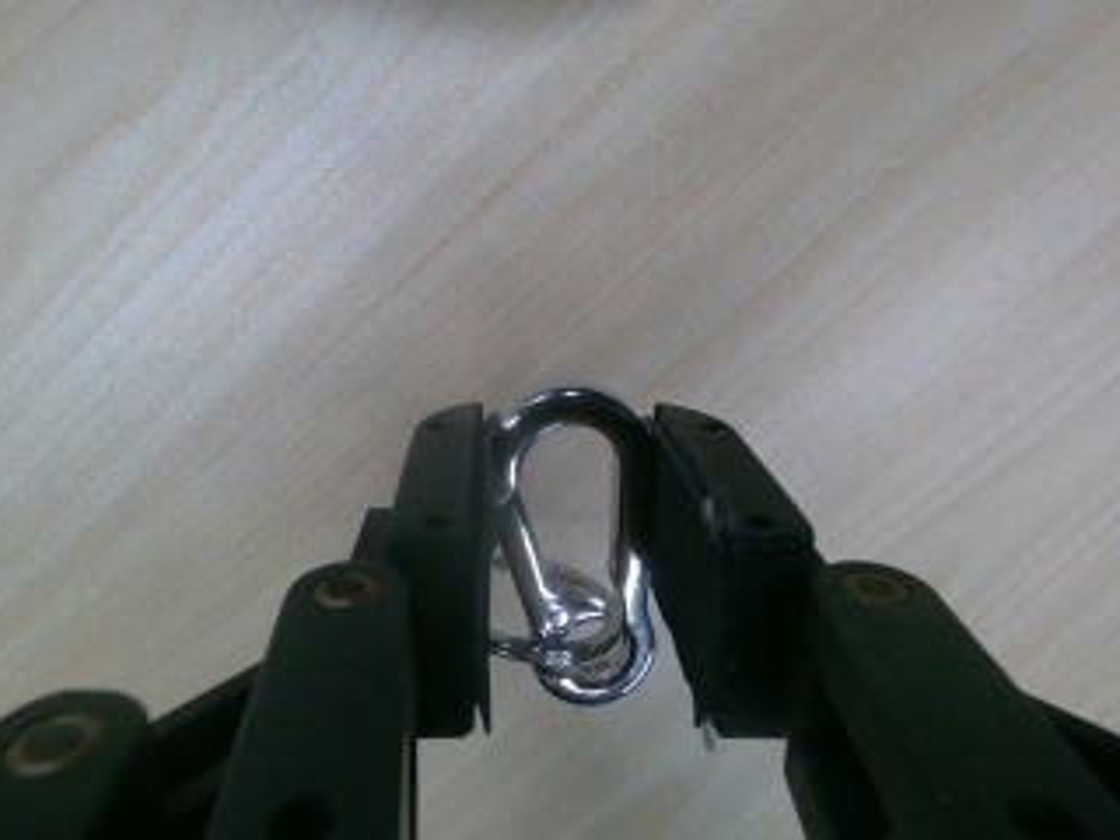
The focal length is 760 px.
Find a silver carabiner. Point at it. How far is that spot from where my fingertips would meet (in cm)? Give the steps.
Where the fingertips would meet: at (562, 470), depth: about 11.4 cm
Silver carabiner: at (593, 666), depth: about 11.9 cm
Forward = object depth - fingertip depth = 11.9 - 11.4 = 0.5 cm
Right of the fingertips: about 0.5 cm
Down from the fingertips: about 3.1 cm
Total distance = sqrt(forward^2 + right^2 + down^2) = sqrt(0.5^2 + 0.5^2 + 3.1^2) = 3.2 cm
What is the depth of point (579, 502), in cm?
14.2
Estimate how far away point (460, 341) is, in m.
0.140
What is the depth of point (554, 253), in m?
0.138
